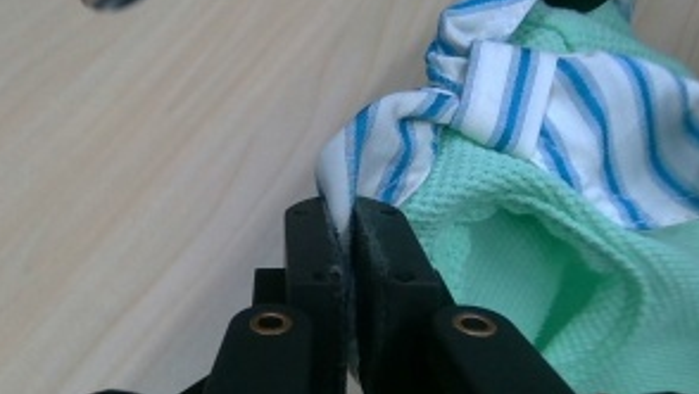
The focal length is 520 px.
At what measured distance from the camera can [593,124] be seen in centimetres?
10.8

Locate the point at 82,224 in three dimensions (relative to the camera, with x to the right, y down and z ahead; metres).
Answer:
(-0.122, 0.012, 0.223)

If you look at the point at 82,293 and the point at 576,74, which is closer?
the point at 576,74

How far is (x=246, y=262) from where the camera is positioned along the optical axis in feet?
0.702

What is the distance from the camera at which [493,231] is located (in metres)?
0.111

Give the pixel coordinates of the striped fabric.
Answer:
(386, 143)

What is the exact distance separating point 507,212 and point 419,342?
0.149 feet

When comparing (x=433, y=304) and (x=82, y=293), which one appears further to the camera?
(x=82, y=293)

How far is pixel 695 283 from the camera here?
11.2 centimetres

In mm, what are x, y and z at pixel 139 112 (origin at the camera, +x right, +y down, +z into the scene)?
(-108, -43, 255)

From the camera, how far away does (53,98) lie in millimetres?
260

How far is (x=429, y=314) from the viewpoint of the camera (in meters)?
0.075

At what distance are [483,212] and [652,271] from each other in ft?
0.112

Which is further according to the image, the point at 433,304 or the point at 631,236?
the point at 631,236

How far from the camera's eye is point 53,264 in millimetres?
214

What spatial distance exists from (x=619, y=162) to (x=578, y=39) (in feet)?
0.150

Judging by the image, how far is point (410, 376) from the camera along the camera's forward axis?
7.6 cm
